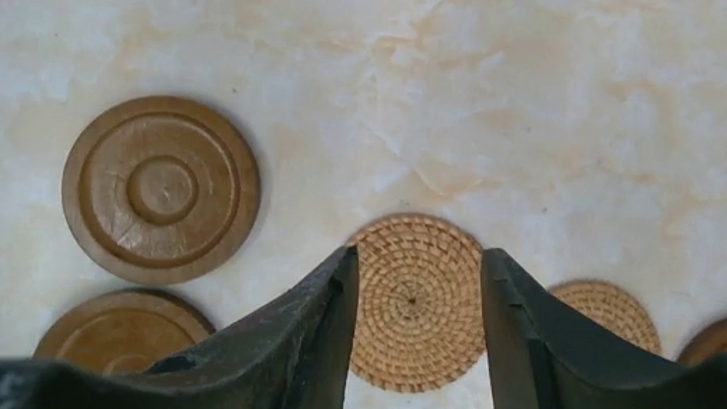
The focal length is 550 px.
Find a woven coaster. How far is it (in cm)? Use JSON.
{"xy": [419, 327], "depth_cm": 33.2}
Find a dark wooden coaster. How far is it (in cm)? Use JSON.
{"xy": [160, 178], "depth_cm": 31.7}
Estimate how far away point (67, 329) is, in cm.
31.0
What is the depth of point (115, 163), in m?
0.314
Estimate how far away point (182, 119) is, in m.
0.316
